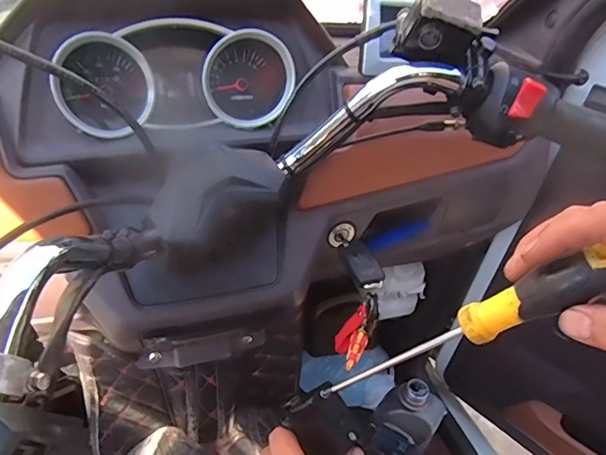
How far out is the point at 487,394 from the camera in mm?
910

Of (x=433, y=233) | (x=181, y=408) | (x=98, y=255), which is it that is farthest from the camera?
(x=181, y=408)

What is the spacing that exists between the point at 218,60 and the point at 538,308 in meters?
0.389

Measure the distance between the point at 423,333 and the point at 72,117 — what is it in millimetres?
806

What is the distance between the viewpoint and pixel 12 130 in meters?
0.445

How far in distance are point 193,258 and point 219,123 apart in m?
0.142

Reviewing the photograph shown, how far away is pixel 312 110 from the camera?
1.774 feet

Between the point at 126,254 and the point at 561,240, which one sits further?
the point at 126,254

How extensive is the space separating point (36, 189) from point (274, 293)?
0.816 feet

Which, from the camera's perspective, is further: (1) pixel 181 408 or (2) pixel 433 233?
(1) pixel 181 408

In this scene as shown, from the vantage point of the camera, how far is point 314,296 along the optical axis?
3.365 ft

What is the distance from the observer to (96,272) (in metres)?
0.340

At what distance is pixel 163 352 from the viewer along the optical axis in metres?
0.625

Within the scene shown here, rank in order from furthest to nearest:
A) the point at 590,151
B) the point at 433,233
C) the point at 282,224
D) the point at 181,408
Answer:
the point at 181,408
the point at 433,233
the point at 282,224
the point at 590,151

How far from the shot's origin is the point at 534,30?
648 millimetres

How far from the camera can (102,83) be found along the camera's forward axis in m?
0.489

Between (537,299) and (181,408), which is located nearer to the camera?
(537,299)

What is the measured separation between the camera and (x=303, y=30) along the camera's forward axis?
52.5 centimetres

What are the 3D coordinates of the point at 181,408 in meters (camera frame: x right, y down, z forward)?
(-0.178, 0.263, 0.696)

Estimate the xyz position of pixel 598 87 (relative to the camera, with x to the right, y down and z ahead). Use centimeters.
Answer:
(36.1, -17.1, 62.6)

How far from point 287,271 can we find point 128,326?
0.171 m

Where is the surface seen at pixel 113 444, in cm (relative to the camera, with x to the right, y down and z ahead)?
(-29.1, 33.5, 72.7)

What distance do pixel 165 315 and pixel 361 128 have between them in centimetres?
28.0
